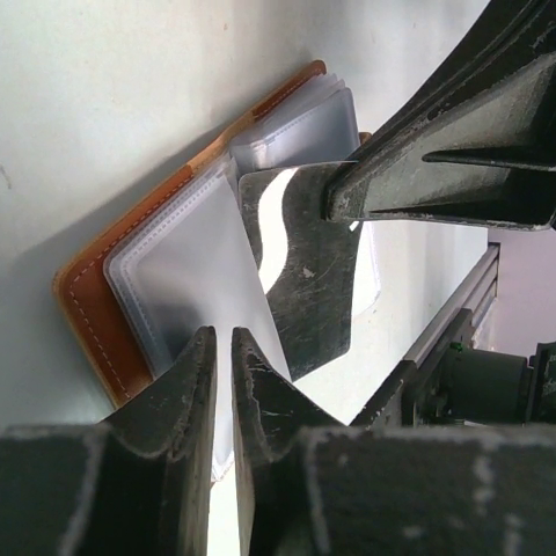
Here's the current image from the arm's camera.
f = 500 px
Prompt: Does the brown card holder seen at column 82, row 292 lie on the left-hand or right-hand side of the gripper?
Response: left

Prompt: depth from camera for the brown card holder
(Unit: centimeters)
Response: around 11.9 cm

